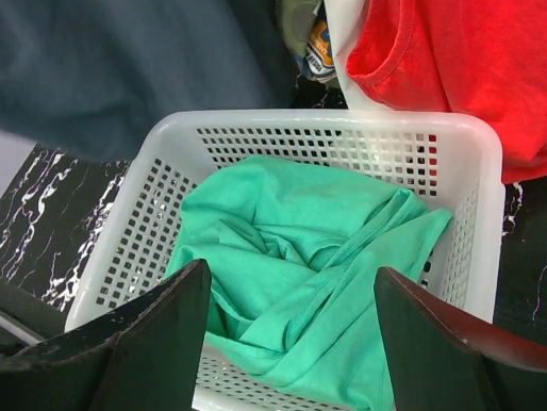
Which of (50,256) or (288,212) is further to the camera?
(50,256)

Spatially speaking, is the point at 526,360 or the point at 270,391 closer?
the point at 526,360

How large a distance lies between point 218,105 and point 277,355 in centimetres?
26.3

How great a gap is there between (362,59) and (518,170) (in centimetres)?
19.4

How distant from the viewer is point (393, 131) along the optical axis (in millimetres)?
358

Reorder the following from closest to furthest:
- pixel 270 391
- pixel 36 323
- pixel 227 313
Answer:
1. pixel 270 391
2. pixel 227 313
3. pixel 36 323

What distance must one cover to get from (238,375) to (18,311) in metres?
0.372

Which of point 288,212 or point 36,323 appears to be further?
point 36,323

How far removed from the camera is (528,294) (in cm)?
34.4

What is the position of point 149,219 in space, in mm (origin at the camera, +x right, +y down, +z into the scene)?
(-132, 16, 451)

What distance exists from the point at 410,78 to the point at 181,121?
25.0cm

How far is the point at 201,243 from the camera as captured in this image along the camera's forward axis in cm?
39.7

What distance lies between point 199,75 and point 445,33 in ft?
0.801

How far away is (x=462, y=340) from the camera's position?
78 mm

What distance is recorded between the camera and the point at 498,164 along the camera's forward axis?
0.984 feet

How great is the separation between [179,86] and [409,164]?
0.790ft

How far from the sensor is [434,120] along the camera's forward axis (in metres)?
0.334

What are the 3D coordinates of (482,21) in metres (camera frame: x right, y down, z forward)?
(0.133, -0.117, 0.262)

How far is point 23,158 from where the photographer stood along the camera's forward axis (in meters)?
0.722

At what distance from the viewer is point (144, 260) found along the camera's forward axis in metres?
0.444

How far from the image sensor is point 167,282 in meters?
0.126

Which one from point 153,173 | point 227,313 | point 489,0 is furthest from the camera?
point 153,173

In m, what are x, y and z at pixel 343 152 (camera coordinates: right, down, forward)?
(0.067, -0.050, 0.401)
